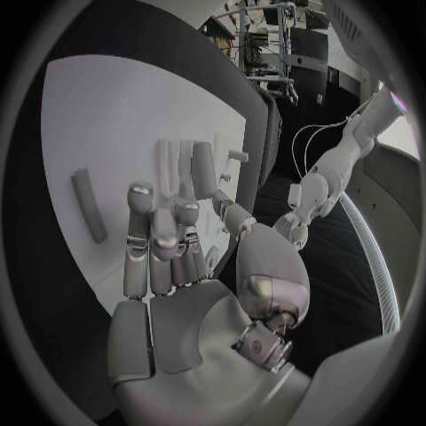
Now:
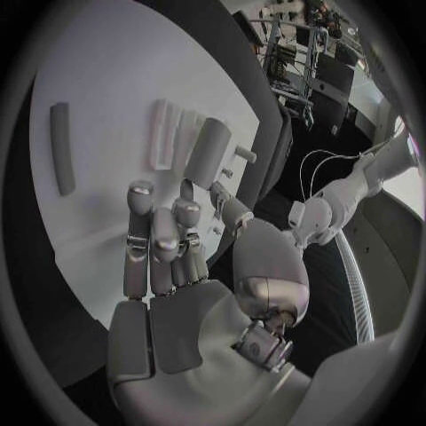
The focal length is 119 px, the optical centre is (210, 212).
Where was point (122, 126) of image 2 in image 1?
[134, 172]
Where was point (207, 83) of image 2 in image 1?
[195, 109]
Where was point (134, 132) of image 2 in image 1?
[145, 174]
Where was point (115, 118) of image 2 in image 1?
[127, 168]
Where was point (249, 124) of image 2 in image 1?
[237, 127]
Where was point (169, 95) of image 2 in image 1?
[166, 133]
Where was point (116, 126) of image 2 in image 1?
[129, 174]
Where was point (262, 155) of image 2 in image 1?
[254, 148]
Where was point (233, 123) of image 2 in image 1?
[223, 133]
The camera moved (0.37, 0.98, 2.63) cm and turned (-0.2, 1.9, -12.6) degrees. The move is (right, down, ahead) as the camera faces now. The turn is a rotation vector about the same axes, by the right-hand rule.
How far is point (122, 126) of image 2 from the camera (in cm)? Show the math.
In image 1: (134, 172)
Lens distortion: too large to triangulate
Estimated depth ≈ 7.5 cm
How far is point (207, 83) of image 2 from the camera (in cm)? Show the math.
In image 1: (195, 109)
Lens distortion: too large to triangulate
Estimated depth ≈ 11.4 cm
